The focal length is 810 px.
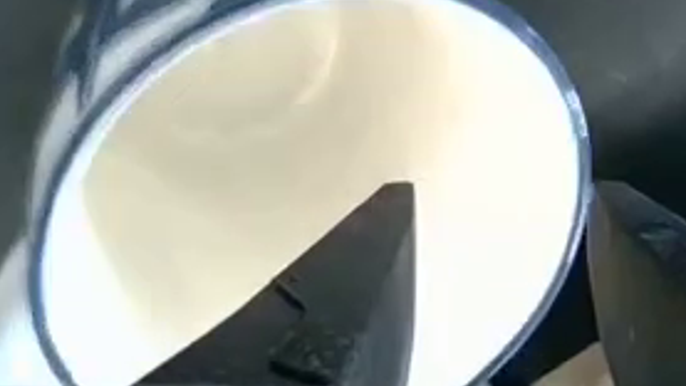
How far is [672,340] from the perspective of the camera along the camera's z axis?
7.8cm

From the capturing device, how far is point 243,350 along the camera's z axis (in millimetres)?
66

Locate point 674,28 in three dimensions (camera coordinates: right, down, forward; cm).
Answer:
(11.2, -5.5, 25.5)

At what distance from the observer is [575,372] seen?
0.259m

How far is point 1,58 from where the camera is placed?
198mm

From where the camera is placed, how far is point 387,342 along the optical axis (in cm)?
7.6

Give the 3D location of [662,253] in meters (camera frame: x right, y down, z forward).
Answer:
(0.033, 0.006, 0.081)

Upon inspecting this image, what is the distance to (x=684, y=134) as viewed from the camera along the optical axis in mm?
279

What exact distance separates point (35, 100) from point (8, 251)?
4.3cm

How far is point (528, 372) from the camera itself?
0.273 meters

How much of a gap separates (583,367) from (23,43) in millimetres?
189

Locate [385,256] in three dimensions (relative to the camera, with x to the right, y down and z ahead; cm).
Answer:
(0.4, 0.6, 8.2)

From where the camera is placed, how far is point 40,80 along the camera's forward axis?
0.203 meters

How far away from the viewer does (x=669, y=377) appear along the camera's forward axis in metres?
0.079
